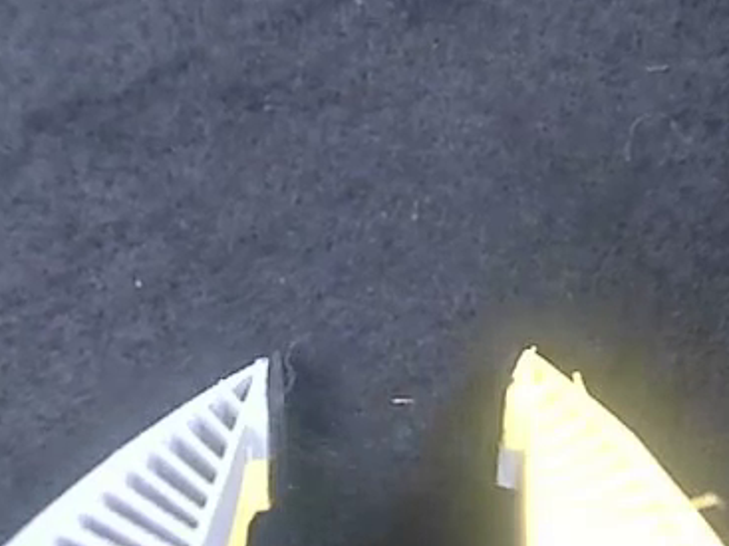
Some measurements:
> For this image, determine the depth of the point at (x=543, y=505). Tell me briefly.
It's 9.5 centimetres away.
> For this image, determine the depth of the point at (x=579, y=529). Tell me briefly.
It's 9.1 centimetres away.
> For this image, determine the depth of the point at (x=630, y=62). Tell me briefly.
It's 12.4 centimetres away.
